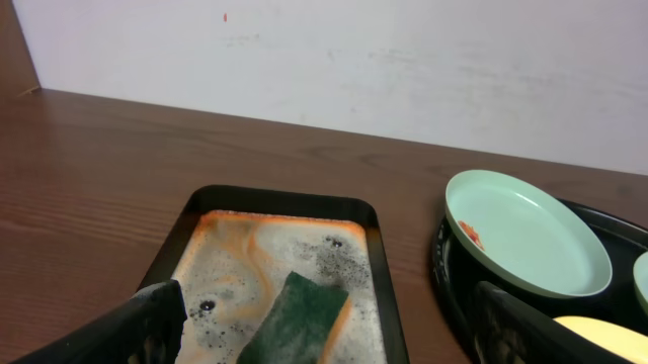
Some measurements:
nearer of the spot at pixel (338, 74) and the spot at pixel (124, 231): the spot at pixel (124, 231)
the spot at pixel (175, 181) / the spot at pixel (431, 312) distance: 33.1 cm
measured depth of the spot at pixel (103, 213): 34.7 cm
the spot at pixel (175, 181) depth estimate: 41.3 cm
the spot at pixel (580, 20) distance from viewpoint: 49.7 cm
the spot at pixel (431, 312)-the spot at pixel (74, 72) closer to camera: the spot at pixel (431, 312)
